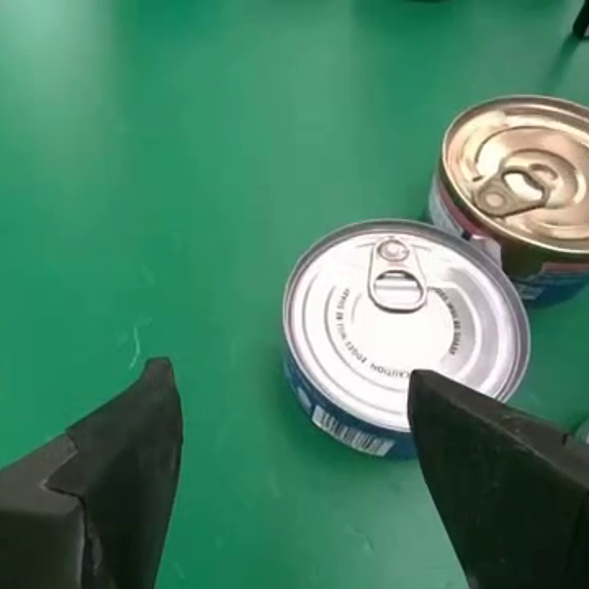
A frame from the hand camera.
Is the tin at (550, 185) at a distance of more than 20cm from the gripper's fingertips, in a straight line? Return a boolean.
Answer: false
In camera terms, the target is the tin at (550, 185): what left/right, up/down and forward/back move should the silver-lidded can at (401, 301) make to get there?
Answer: 6.3cm to the right / 4.6cm up / 1.4cm forward
